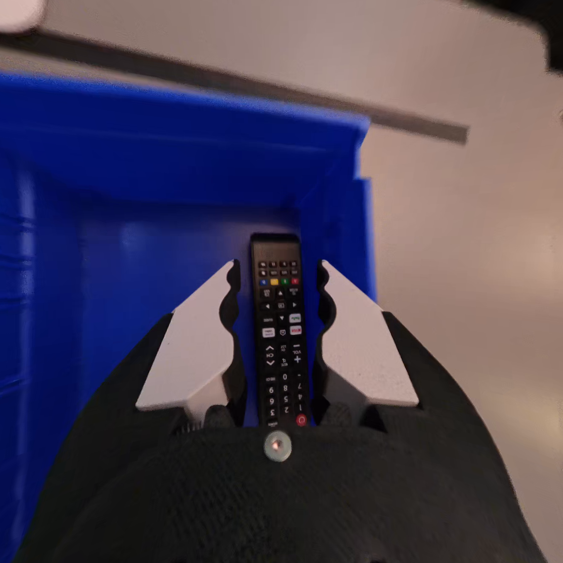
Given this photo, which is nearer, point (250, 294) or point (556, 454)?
point (250, 294)

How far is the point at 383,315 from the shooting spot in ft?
0.30

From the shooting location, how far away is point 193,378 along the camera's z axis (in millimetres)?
68

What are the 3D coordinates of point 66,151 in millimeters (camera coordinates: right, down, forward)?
(-129, -78, 142)

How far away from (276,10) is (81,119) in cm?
24.6

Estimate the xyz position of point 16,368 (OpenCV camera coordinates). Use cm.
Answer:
(-14.8, 4.9, 13.2)

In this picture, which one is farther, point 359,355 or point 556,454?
point 556,454

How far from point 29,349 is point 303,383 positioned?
183 mm

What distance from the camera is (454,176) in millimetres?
270

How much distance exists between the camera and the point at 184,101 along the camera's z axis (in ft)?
0.38

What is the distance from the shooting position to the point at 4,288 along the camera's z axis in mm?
128

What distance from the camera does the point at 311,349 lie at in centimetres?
20.0

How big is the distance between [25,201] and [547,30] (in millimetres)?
749

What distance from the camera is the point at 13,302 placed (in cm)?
13.2

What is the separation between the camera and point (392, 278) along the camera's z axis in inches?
9.75

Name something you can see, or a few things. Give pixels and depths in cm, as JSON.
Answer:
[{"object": "blue bin", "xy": [152, 170], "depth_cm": 16.5}, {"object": "black remote", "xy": [279, 329], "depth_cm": 19.6}]

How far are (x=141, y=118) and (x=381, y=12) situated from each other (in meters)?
0.32

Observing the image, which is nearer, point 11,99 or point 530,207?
point 11,99
